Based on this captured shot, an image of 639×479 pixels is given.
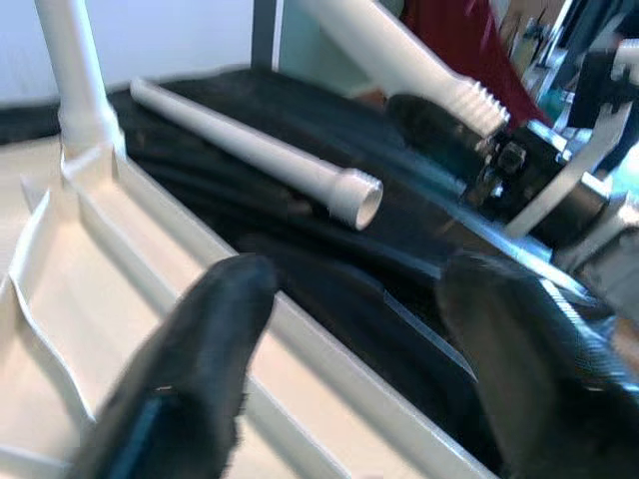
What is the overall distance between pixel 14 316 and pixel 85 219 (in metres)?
0.093

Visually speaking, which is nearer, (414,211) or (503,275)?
(503,275)

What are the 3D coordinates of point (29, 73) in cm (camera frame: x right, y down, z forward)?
(-41.1, -23.2, 55.0)

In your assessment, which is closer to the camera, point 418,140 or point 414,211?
point 418,140

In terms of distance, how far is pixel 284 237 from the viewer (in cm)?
35.5

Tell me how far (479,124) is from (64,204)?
1.007 feet

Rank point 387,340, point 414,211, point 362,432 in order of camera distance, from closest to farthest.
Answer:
1. point 362,432
2. point 387,340
3. point 414,211

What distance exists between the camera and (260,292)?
3.45 inches

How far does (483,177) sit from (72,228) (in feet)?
0.966

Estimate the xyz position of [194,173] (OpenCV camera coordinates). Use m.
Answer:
(-0.133, -0.068, 0.408)

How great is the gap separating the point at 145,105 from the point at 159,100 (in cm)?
2.8

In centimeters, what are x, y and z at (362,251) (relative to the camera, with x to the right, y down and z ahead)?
(3.3, 1.1, 35.1)

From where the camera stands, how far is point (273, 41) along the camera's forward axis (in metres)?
0.826

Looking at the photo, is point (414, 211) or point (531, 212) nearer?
point (531, 212)

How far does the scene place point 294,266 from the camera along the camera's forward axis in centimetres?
33.0

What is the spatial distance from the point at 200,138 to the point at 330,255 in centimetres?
24.2

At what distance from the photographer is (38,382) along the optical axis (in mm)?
211

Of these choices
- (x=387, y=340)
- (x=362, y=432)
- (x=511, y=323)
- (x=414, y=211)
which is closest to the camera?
(x=511, y=323)

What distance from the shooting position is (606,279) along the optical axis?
0.779ft

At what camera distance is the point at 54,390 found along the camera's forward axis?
0.686 feet

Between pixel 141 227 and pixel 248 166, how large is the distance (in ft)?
0.515

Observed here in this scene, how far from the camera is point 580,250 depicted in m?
0.243

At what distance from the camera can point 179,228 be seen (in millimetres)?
304
